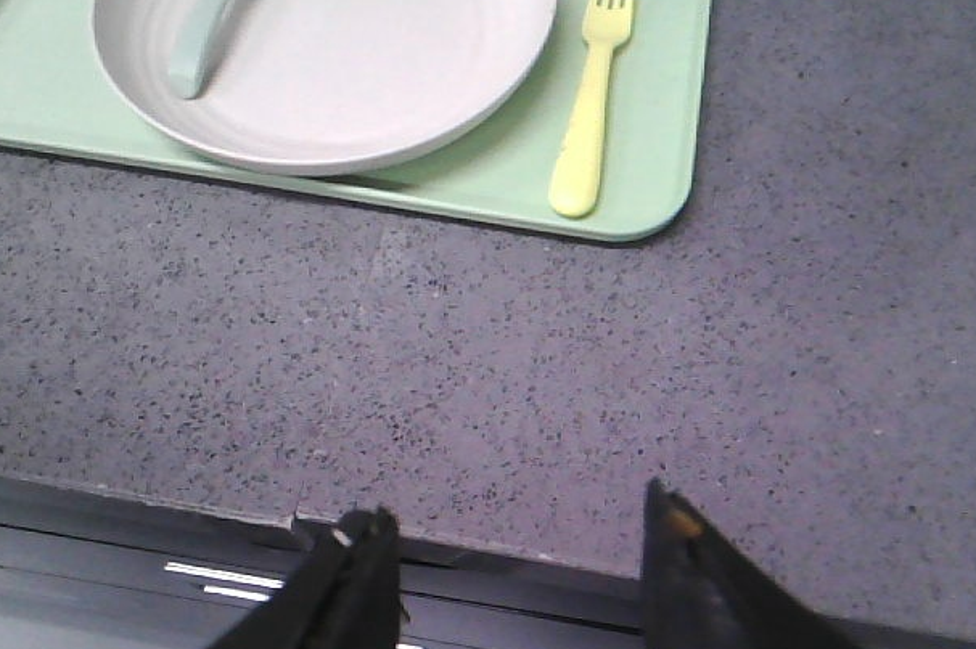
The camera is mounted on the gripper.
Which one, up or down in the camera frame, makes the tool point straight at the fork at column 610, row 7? Up.
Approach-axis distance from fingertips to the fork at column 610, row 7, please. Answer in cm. ~36.5 centimetres.
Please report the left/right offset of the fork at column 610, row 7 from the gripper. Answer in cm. 5.3 centimetres right.
